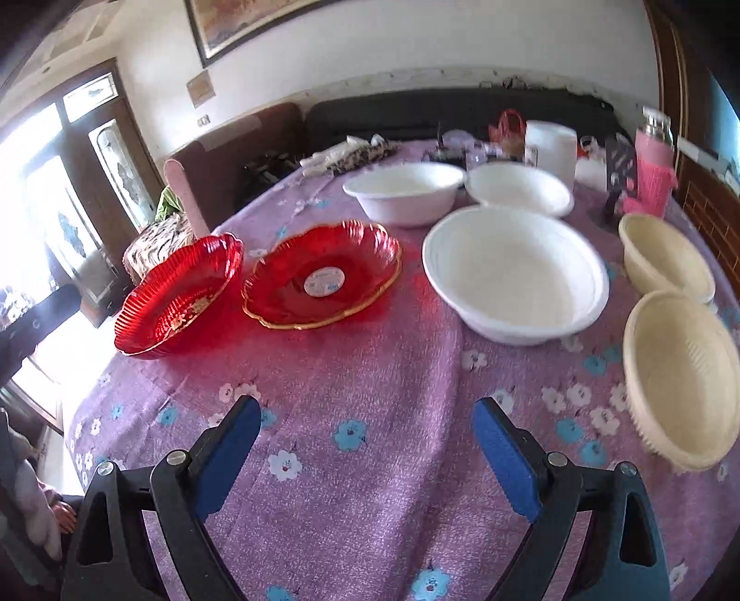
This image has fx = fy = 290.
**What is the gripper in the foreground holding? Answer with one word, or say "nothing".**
nothing

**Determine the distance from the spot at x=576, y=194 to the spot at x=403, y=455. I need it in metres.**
About 0.454 m

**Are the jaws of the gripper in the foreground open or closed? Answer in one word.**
open

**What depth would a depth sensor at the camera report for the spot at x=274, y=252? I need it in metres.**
About 0.314 m

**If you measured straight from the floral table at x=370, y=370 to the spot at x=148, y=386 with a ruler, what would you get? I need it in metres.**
About 0.245 m

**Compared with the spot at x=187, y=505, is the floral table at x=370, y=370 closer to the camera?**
No

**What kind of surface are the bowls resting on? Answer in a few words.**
a purple floral cloth

